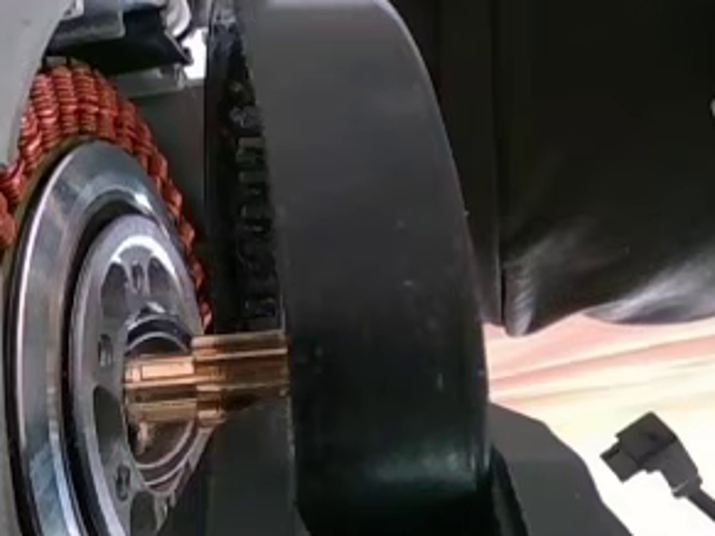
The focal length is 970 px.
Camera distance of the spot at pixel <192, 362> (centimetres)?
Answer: Somewhere near 11.1 cm.
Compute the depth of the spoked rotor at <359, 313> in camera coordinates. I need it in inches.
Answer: About 2.9 in.
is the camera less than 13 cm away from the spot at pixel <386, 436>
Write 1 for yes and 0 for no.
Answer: 1
